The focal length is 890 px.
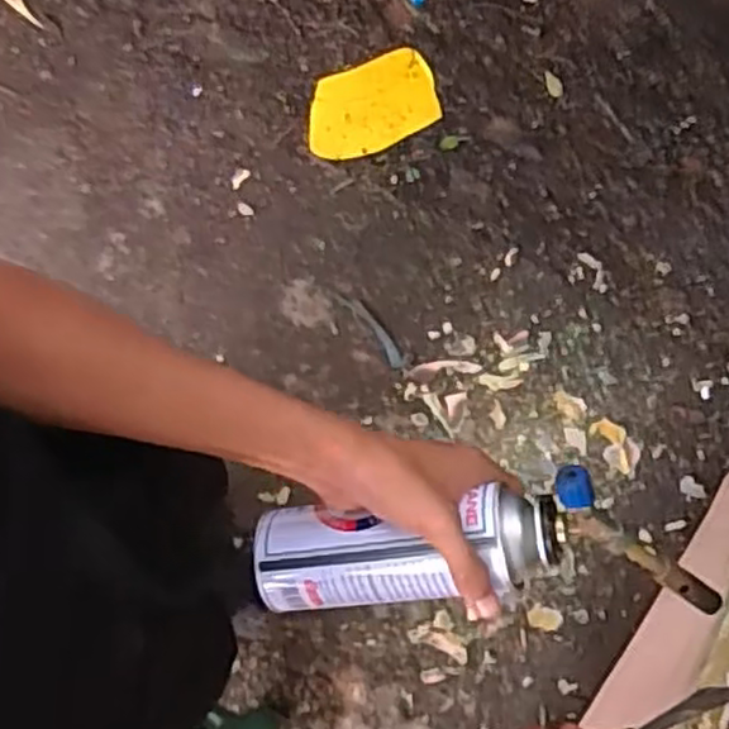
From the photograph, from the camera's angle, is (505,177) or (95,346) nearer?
(95,346)

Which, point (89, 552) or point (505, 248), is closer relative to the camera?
point (89, 552)

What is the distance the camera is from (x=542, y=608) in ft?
4.227

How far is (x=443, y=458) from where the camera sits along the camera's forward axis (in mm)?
535

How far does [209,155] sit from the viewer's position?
140.5cm

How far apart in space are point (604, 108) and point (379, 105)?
0.356 metres

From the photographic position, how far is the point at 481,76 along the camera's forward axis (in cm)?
142.4

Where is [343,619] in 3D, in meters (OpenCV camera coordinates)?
(-0.030, 0.360, 1.263)

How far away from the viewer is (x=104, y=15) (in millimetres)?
1441

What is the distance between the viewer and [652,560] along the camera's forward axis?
53.2cm

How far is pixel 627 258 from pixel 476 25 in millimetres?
449

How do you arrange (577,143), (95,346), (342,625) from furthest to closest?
(577,143), (342,625), (95,346)

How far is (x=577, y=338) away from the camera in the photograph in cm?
134.4

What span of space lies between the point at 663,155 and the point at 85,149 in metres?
0.908

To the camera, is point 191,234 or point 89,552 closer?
point 89,552

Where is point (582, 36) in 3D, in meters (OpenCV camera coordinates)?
(0.350, -0.527, 1.428)

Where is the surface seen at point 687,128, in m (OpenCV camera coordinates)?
(0.505, -0.369, 1.394)

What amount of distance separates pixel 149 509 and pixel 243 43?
1.090 meters

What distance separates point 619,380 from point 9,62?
3.553 feet

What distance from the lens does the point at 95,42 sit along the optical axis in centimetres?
143.6

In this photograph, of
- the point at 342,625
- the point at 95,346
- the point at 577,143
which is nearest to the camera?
the point at 95,346

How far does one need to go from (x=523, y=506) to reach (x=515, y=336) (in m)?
0.840

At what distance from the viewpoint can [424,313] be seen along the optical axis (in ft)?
4.445
